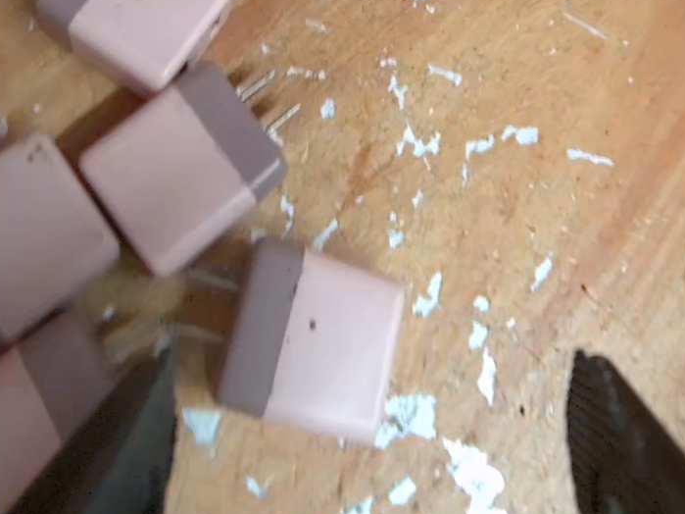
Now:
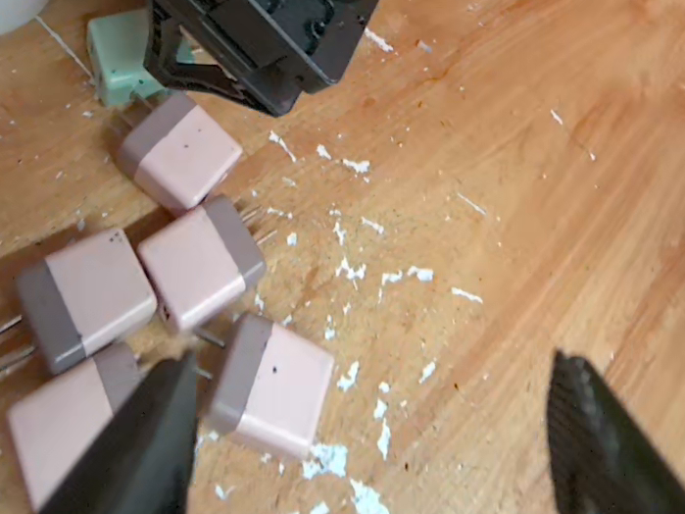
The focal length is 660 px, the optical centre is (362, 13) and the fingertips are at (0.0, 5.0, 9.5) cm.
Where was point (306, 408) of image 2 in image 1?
[366, 363]
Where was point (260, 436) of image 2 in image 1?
[299, 423]
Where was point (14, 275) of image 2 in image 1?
out of view
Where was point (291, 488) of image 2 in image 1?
[359, 466]
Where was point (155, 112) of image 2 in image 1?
out of view
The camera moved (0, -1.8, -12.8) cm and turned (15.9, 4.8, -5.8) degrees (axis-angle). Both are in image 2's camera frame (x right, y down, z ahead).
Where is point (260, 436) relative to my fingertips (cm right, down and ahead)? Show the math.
Match in image 1: (299, 423)
Lens distortion: small
Without the rotation = (299, 423) rotated by (-15.9, -4.8, 5.8) degrees = (154, 735)
Shift in y = 735 - 436 = 299 px
Pixels from centre = 735 - 13 = 722 px
Depth = (focal length * move down - pixels from centre * move ahead) / shift = (660 * (-1.8) - 722 * (-12.8)) / 299 = (-1188 - (-9241.6)) / 299 = 8053.6 / 299 = 26.9 cm
Right of the camera ~ -4.2 cm
Down from the camera ~ 16.2 cm
Offset = (right, down, depth) - fingertips = (-4.2, 16.2, 26.9) - (0.0, 5.0, 9.5) = (-4.2, 11.2, 17.4) cm
If I closed now, would that point be between the fingertips? no
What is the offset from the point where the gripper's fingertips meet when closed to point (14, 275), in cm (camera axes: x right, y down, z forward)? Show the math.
Match in image 1: out of view, so can't triangulate
Depth by eye ~ 28.3 cm
Right of the camera ~ -15.0 cm
Down from the camera ~ 10.5 cm
Offset = (right, down, depth) - fingertips = (-15.0, 10.5, 28.3) - (0.0, 5.0, 9.5) = (-15.0, 5.5, 18.8) cm
If I closed now, would that point be between the fingertips? no
